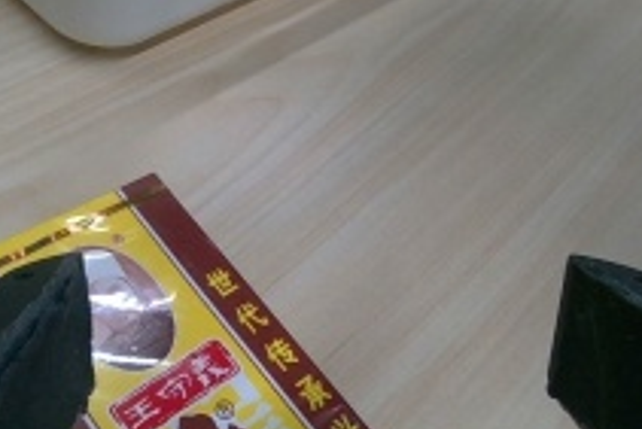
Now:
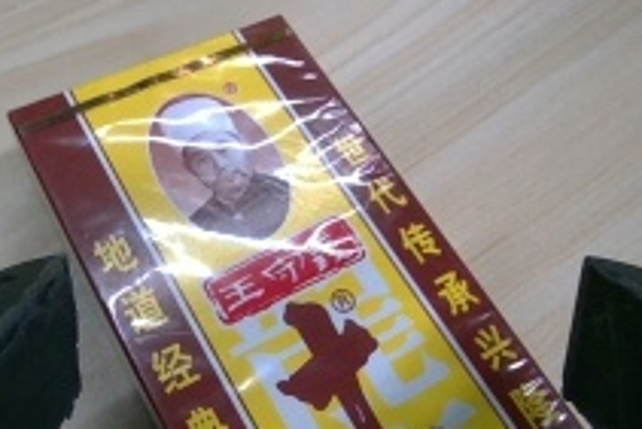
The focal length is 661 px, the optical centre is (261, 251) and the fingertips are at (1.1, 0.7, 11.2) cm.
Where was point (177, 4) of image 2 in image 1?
[62, 157]
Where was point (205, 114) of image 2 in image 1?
[99, 263]
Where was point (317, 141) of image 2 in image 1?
[193, 277]
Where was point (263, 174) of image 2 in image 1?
[150, 311]
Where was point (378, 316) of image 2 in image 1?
[253, 419]
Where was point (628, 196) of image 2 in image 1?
[444, 291]
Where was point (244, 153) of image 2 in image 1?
[134, 294]
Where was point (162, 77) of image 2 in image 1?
[59, 234]
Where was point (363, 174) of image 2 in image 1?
[232, 302]
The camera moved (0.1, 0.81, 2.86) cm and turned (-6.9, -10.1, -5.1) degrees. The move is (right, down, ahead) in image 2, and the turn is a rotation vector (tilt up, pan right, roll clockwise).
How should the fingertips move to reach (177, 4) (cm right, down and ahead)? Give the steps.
In image 1: (62, 157)
Lens distortion: small
Without the rotation = (62, 157) rotated by (6.9, 10.1, 5.1) degrees = (193, 67)
Shift in y = 67 - 4 = 63 px
Pixels from centre = 67 - 251 = -184 px
Depth = (focal length · move down - pixels from centre · move ahead) / shift = (661 · 0.81 - (-184) · 2.86) / 63 = (535.41 - (-526.24)) / 63 = 1061.65 / 63 = 16.9 cm
Right of the camera = (x - centre x) · depth / focal length = (177 - 261) · 16.9 / 661 = -2.1 cm
Down from the camera = (y - centre y) · depth / focal length = (4 - 251) · 16.9 / 661 = -6.3 cm
Offset = (right, down, depth) - fingertips = (-2.1, -6.3, 16.9) - (1.1, 0.7, 11.2) = (-3.2, -7.0, 5.7) cm
Between the fingers? no
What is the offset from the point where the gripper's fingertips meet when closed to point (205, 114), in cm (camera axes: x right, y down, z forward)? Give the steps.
In image 1: (99, 263)
Lens distortion: small
Without the rotation = (99, 263) rotated by (6.9, 10.1, 5.1) degrees = (221, 175)
Shift in y = 175 - 114 = 61 px
Pixels from centre = 175 - 251 = -76 px
Depth = (focal length · move down - pixels from centre · move ahead) / shift = (661 · 0.81 - (-76) · 2.86) / 61 = (535.41 - (-217.36)) / 61 = 752.77 / 61 = 12.3 cm
Right of the camera = (x - centre x) · depth / focal length = (205 - 261) · 12.3 / 661 = -1.0 cm
Down from the camera = (y - centre y) · depth / focal length = (114 - 251) · 12.3 / 661 = -2.5 cm
Offset = (right, down, depth) - fingertips = (-1.0, -2.5, 12.3) - (1.1, 0.7, 11.2) = (-2.1, -3.2, 1.1) cm
Between the fingers? no
